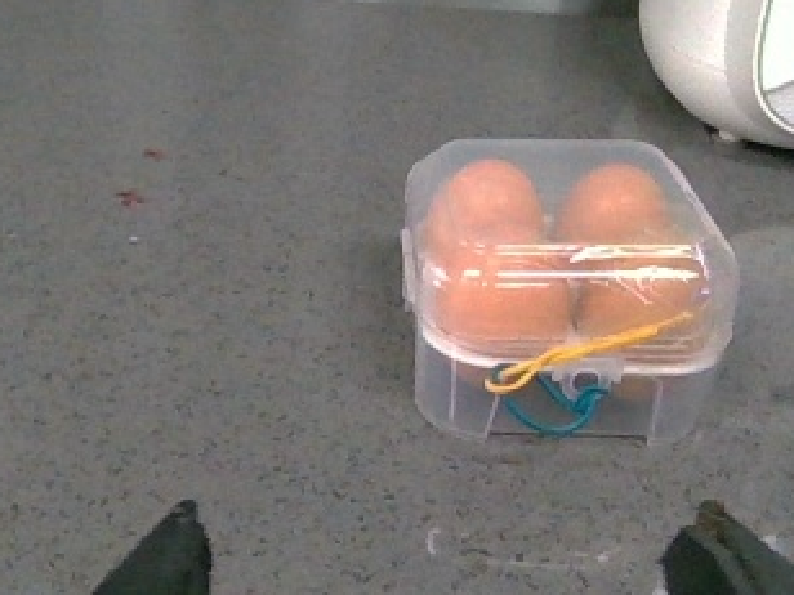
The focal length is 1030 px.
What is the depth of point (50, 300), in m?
0.388
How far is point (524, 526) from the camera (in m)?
0.298
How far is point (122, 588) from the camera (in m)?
0.085
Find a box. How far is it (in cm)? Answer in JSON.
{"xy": [568, 266], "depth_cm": 30.7}
